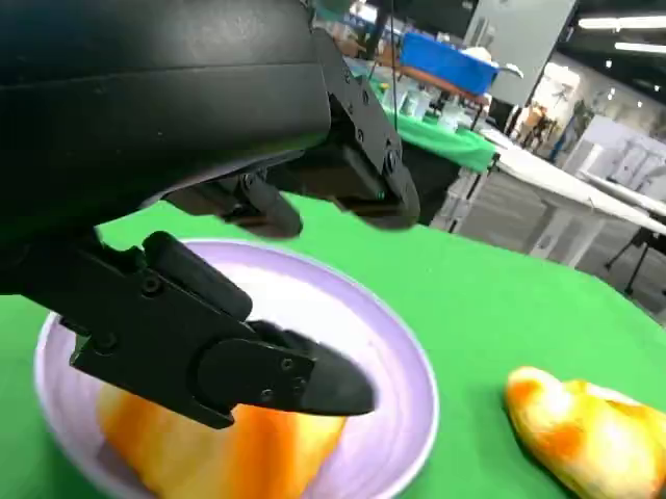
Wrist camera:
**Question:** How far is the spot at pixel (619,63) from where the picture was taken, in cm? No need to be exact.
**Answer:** 521 centimeters.

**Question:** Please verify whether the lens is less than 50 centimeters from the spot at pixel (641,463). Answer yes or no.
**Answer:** Yes.

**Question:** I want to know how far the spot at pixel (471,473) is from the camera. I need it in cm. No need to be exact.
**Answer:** 22 centimeters.

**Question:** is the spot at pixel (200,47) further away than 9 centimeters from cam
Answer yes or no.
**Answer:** No.

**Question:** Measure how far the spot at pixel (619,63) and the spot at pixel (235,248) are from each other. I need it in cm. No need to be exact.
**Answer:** 661 centimeters.

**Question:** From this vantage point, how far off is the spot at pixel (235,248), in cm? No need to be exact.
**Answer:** 29 centimeters.

